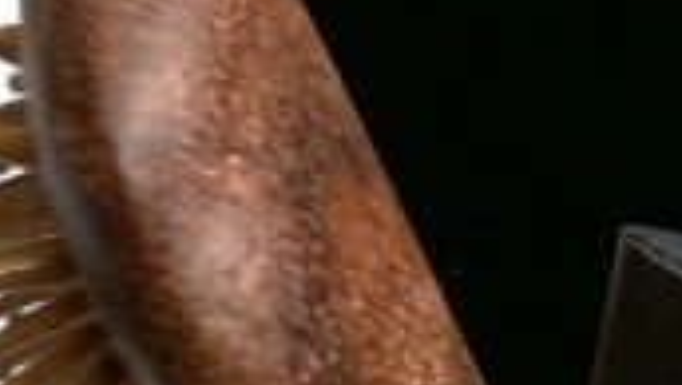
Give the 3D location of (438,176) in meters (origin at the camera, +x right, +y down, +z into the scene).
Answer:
(0.133, -0.020, 1.283)

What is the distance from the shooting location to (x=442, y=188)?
1286 mm

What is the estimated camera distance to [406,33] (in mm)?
1250

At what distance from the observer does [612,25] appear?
1.16m

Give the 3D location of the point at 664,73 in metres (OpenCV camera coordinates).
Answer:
(0.389, -0.142, 1.155)

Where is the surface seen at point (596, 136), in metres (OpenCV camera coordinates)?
(0.325, -0.069, 1.201)

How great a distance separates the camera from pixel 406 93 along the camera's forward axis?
4.161 ft

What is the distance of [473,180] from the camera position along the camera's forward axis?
126.7 centimetres

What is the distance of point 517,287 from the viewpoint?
1.28 meters

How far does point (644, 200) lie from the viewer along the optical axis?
1.20 meters

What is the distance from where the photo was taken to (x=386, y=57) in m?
1.27

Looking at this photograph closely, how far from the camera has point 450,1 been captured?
1226 mm
